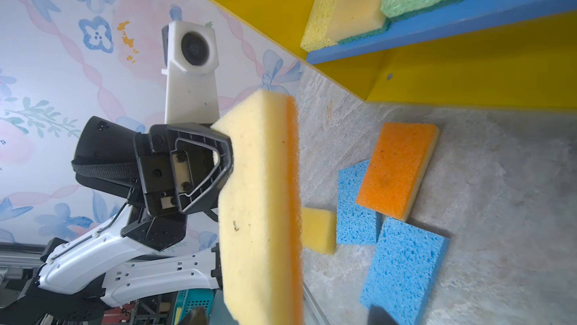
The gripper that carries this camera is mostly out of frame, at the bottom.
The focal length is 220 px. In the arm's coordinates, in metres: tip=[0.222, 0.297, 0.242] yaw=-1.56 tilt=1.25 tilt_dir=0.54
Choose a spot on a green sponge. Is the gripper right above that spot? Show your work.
Green sponge: pixel (401, 5)
Where the gripper would land: (487, 316)
Gap right in the image ≈ 0.067 m, ignoring height (the point only appears left of the landing spot because of the viewpoint)
Gap up in the image ≈ 0.195 m
Image right, in the arm's axes = (cos(yaw), sin(yaw)) = (cos(-1.56), sin(-1.56)) = (0.011, -1.000)
Image up, in the arm's axes = (-sin(yaw), cos(yaw)) = (1.000, 0.011)
Move = gap right × image right + gap up × image up = 0.067 × (0.011, -1.000) + 0.195 × (1.000, 0.011) = (0.196, -0.065) m
Target = tip + move = (0.222, 0.297) + (0.196, -0.065) = (0.418, 0.232) m
Length of the move = √(0.196² + (-0.065)²) = 0.206 m
Lined up (within 0.02 m)? 0.206 ≥ 0.02, so no
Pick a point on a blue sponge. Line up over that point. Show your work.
Blue sponge: pixel (410, 250)
Where the gripper would land: (487, 316)
Gap right in the image ≈ -0.048 m
Gap up in the image ≈ 0.066 m
Image right, in the arm's axes = (cos(yaw), sin(yaw)) = (cos(-1.56), sin(-1.56)) = (0.011, -1.000)
Image up, in the arm's axes = (-sin(yaw), cos(yaw)) = (1.000, 0.011)
Move = gap right × image right + gap up × image up = -0.048 × (0.011, -1.000) + 0.066 × (1.000, 0.011) = (0.065, 0.049) m
Target = tip + move = (0.222, 0.297) + (0.065, 0.049) = (0.287, 0.346) m
Length of the move = √(0.065² + 0.049²) = 0.081 m
Lined up before moving (within 0.02 m)? 0.081 ≥ 0.02, so no
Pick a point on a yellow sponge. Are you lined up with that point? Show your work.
Yellow sponge: pixel (317, 219)
Where the gripper would land: (487, 316)
Gap right in the image ≈ -0.193 m
Gap up in the image ≈ 0.147 m
Image right, in the arm's axes = (cos(yaw), sin(yaw)) = (cos(-1.56), sin(-1.56)) = (0.011, -1.000)
Image up, in the arm's axes = (-sin(yaw), cos(yaw)) = (1.000, 0.011)
Move = gap right × image right + gap up × image up = -0.193 × (0.011, -1.000) + 0.147 × (1.000, 0.011) = (0.145, 0.195) m
Target = tip + move = (0.222, 0.297) + (0.145, 0.195) = (0.367, 0.492) m
Length of the move = √(0.145² + 0.195²) = 0.243 m
Lined up (within 0.02 m)? 0.243 ≥ 0.02, so no
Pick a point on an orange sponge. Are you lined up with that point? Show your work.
Orange sponge: pixel (406, 145)
Where the gripper would land: (487, 316)
Gap right in the image ≈ -0.012 m
Gap up in the image ≈ 0.183 m
Image right, in the arm's axes = (cos(yaw), sin(yaw)) = (cos(-1.56), sin(-1.56)) = (0.011, -1.000)
Image up, in the arm's axes = (-sin(yaw), cos(yaw)) = (1.000, 0.011)
Move = gap right × image right + gap up × image up = -0.012 × (0.011, -1.000) + 0.183 × (1.000, 0.011) = (0.183, 0.014) m
Target = tip + move = (0.222, 0.297) + (0.183, 0.014) = (0.405, 0.311) m
Length of the move = √(0.183² + 0.014²) = 0.184 m
Lined up (within 0.02 m)? 0.184 ≥ 0.02, so no
